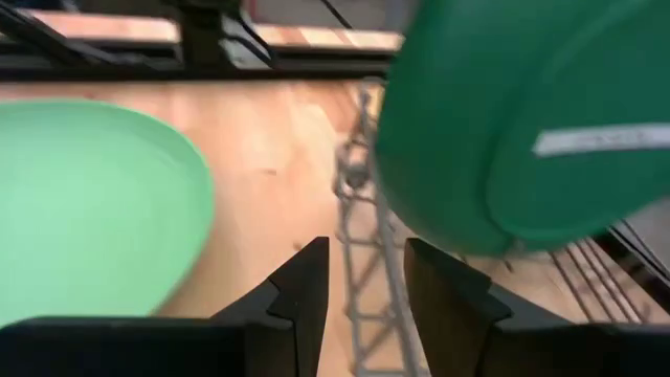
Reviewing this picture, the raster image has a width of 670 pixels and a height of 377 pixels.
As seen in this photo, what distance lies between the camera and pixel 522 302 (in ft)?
0.21

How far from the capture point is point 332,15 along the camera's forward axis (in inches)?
110.97

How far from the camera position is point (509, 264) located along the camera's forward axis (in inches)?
12.54

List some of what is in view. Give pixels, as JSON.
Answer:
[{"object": "dark green plate", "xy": [525, 125]}]

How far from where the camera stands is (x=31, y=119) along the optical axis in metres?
0.29

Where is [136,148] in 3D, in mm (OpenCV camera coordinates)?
(-182, -38, 304)

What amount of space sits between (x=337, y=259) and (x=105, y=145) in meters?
0.23

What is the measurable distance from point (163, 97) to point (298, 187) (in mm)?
202

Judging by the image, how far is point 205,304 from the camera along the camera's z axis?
237 mm

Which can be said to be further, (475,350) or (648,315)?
(648,315)

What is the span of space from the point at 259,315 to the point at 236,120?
35.9cm

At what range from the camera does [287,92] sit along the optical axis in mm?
451

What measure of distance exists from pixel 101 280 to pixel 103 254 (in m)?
0.02

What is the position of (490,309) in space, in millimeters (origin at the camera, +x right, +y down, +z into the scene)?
(28, 22, 62)

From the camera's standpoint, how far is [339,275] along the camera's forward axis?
0.27 metres

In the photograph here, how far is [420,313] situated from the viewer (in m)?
0.09

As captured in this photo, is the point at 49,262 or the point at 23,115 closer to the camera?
the point at 49,262

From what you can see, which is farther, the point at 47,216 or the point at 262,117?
the point at 262,117
